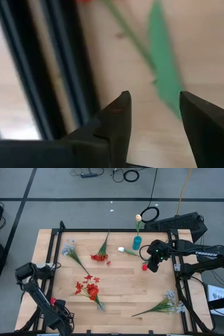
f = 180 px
The lateral and vertical move bringing the gripper in line with the dark frame rail at (64, 60) is 8.1cm to the left and 0.2cm up.
The scene depth at the dark frame rail at (64, 60) is 17.4cm.
